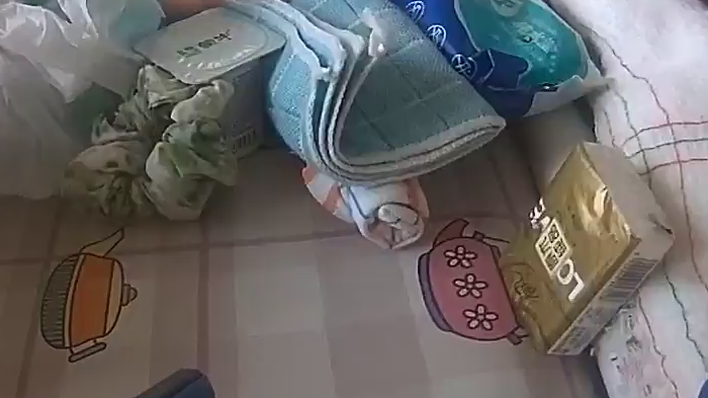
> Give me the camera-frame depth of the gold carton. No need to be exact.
The depth is 288 mm.
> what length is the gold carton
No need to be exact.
I make the gold carton about 79 mm.
